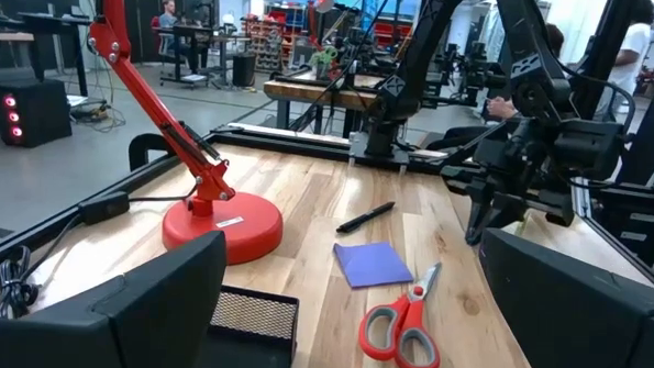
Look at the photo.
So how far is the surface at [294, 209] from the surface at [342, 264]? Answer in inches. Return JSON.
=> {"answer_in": 6.0}
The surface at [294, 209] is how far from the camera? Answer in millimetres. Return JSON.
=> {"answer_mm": 549}
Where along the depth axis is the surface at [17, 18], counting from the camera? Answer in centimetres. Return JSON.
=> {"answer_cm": 324.6}
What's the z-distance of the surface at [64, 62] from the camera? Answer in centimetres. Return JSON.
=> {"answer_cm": 391.1}
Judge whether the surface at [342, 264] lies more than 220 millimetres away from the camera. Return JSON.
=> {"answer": true}
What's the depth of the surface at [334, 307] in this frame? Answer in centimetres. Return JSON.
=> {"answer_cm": 35.9}
